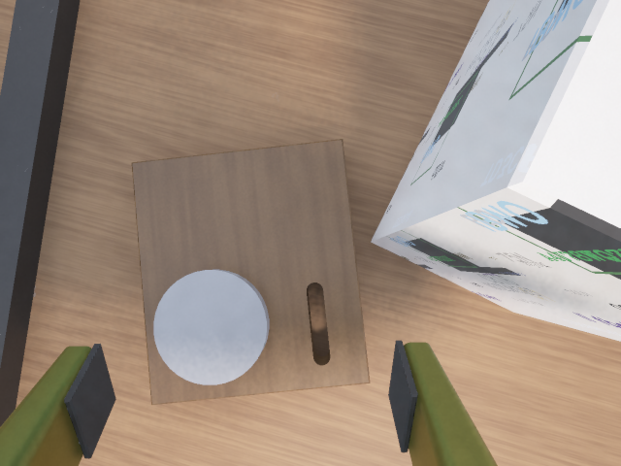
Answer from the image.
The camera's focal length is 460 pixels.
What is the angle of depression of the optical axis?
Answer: about 86°
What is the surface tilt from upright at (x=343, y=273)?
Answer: about 90°
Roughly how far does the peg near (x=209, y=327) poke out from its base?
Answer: about 0.6 centimeters
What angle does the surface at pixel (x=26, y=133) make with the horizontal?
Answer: about 0°
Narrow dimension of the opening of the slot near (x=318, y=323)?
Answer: about 0.5 centimeters
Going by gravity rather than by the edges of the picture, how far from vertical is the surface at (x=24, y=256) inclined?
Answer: about 0°
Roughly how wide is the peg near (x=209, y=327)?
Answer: about 3.5 centimeters
